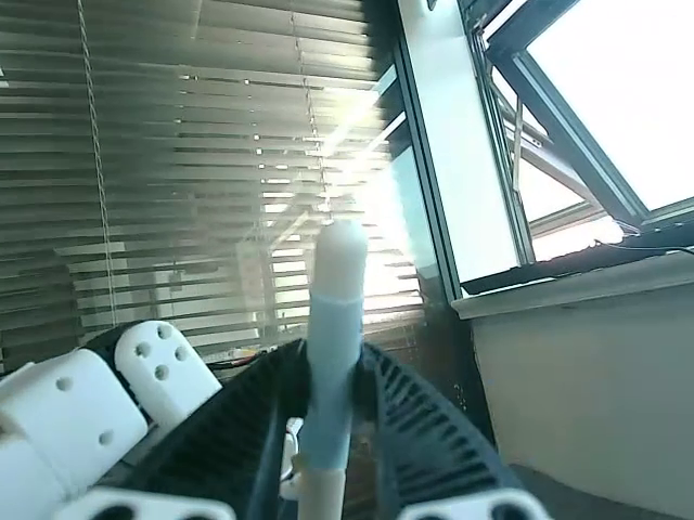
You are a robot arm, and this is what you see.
[INFO] point (545,326) depth (from camera) (centimetres): 64.0
[INFO] closer to viewer point (262,187) vs point (535,154): point (262,187)
[INFO] point (108,418) to point (609,186) straight line (centimetres): 98.4
[INFO] distance from camera to point (387,245) (centimetres): 81.1
[INFO] distance point (535,154) to point (387,245) (centimetres): 50.3
